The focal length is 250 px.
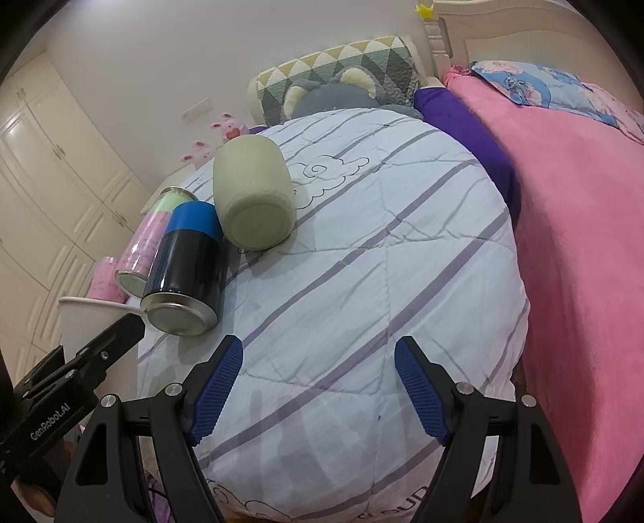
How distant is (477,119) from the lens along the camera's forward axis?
18.47 inches

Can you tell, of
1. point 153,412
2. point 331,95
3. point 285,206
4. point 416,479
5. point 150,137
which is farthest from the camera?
point 150,137

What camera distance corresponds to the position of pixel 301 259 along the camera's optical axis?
18.5cm

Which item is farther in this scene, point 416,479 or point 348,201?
point 348,201

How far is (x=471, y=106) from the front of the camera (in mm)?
511

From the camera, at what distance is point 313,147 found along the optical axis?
0.29 m

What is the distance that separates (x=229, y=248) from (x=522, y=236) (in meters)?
0.55

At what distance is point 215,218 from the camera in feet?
0.69

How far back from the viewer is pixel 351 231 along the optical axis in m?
0.18

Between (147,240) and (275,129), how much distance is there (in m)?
0.31

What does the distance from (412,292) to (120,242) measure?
81.96 inches

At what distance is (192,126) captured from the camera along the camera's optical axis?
46.03 inches

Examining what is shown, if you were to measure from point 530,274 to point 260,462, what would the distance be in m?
0.53

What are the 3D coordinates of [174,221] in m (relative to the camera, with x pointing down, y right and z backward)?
(-0.048, -0.126, -0.190)

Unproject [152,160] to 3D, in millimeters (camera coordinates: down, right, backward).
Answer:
(-858, -1226, -1398)

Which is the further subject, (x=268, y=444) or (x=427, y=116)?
(x=427, y=116)

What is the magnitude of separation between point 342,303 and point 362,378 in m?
0.05

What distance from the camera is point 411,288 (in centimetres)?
13.7

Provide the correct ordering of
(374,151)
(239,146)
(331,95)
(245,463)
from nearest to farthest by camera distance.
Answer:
(245,463) < (239,146) < (374,151) < (331,95)

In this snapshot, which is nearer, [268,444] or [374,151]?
[268,444]

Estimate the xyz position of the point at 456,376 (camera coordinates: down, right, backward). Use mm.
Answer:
(51, 71, -105)

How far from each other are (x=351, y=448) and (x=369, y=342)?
58 millimetres

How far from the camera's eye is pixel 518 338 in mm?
132
